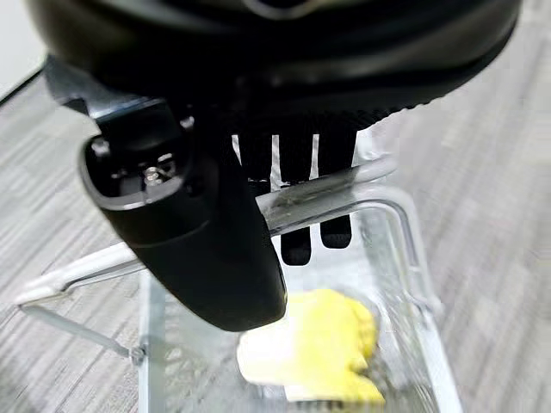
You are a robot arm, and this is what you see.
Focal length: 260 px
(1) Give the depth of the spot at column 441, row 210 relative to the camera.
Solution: 26.4 inches.
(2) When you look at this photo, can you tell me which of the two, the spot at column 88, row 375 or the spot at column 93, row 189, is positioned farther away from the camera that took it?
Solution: The spot at column 88, row 375.
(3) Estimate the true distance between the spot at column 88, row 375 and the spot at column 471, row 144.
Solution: 49.6 inches.
